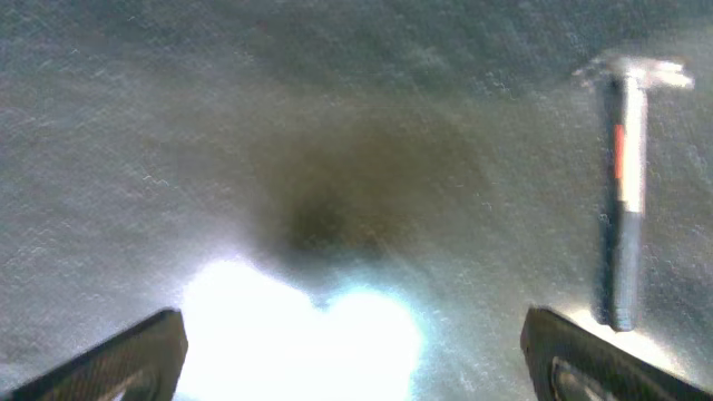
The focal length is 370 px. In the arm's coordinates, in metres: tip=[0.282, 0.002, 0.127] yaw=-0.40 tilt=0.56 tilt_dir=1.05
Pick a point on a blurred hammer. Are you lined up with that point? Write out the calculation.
Blurred hammer: pixel (624, 189)
Spot straight below the gripper: (340, 266)
Gap right in the image ≈ 0.188 m
Gap up in the image ≈ 0.053 m
Image right, in the arm's axes = (cos(yaw), sin(yaw)) = (cos(-0.40), sin(-0.40)) = (0.921, -0.389)
Image up, in the arm's axes = (-sin(yaw), cos(yaw)) = (0.389, 0.921)
Move = gap right × image right + gap up × image up = 0.188 × (0.921, -0.389) + 0.053 × (0.389, 0.921) = (0.194, -0.024) m
Goal = tip + move = (0.282, 0.002) + (0.194, -0.024) = (0.476, -0.022) m
Distance to move = √(0.194² + (-0.024)²) = 0.195 m
Lined up (within 0.02 m)? 0.195 ≥ 0.02, so no
